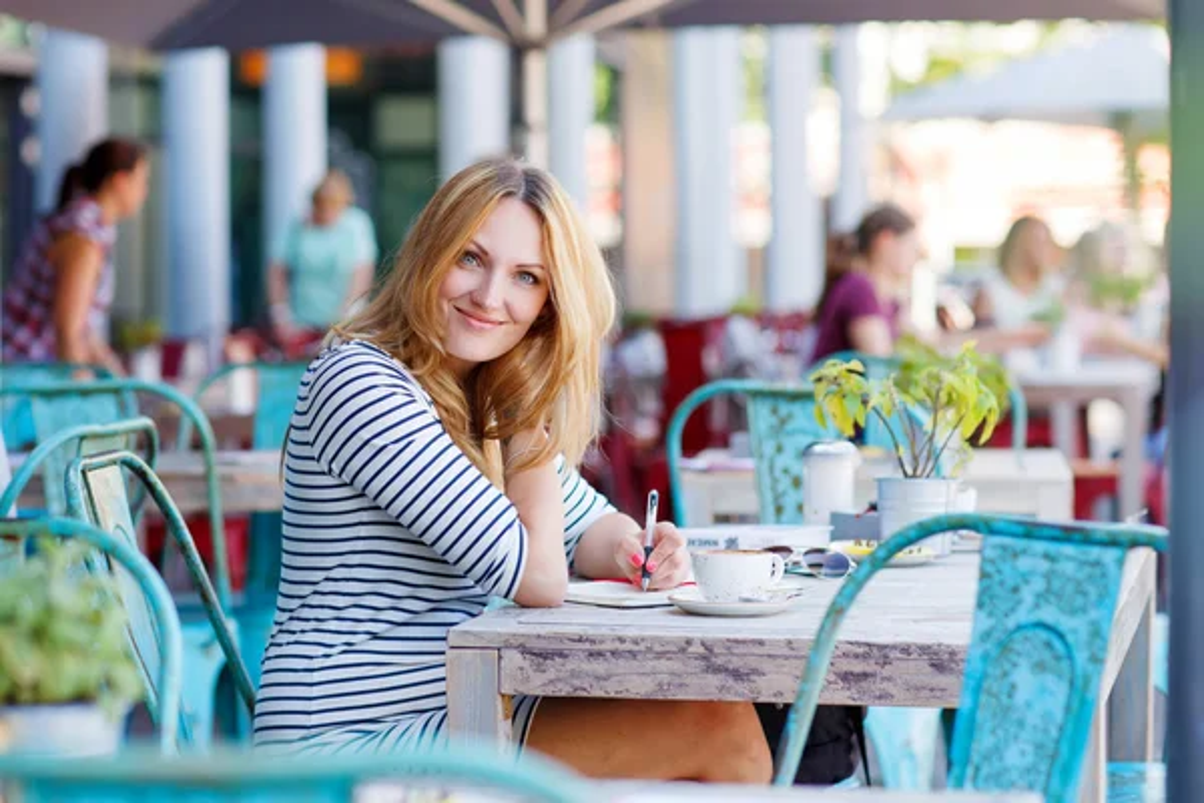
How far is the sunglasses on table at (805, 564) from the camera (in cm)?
270.3
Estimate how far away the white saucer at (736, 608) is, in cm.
229.5
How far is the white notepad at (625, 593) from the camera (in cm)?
246.7
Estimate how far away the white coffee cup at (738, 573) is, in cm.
235.7
